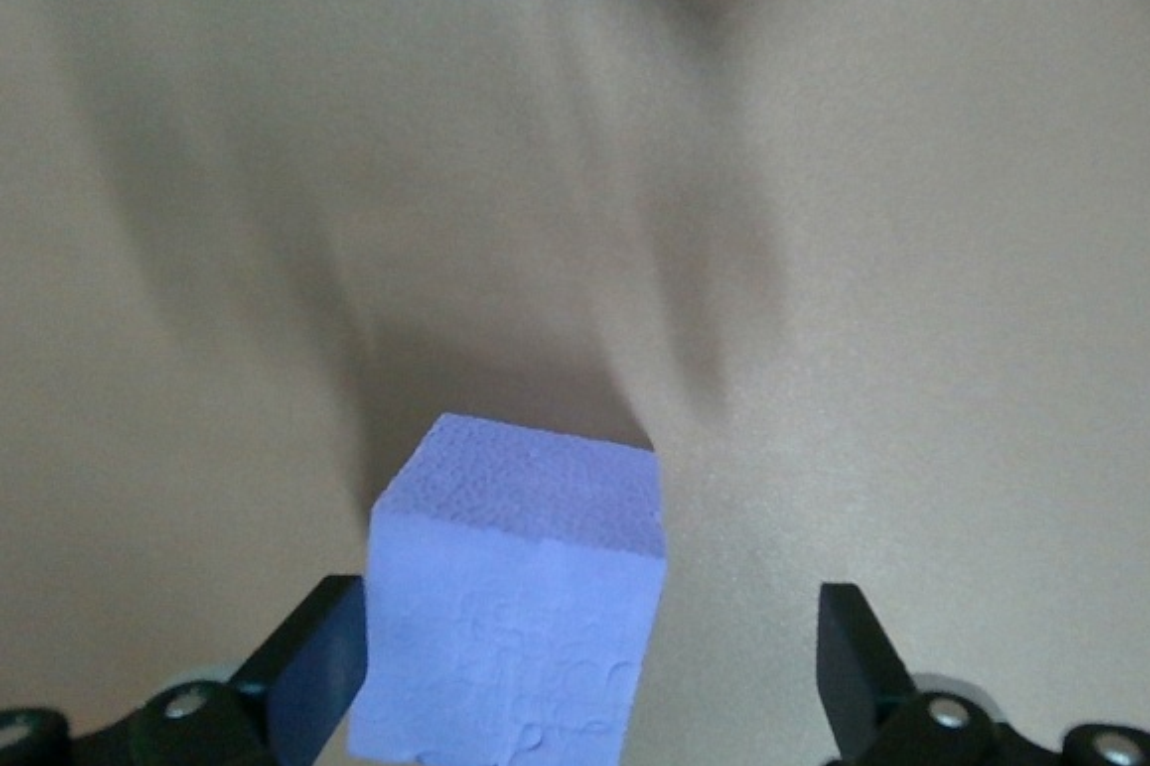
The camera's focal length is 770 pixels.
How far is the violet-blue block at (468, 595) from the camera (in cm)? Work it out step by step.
Actual size ≈ 5.8 cm
Edges: (366, 580), (652, 624)
Size in pixels = √((652 − 366)² + (624 − 580)²) = 289 px
Distance from the camera = focal length × actual size / size in pixels = 770 × 5.8 / 289 = 15.5 cm
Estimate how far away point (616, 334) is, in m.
0.20
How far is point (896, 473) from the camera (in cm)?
21.2
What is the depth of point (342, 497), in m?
0.21
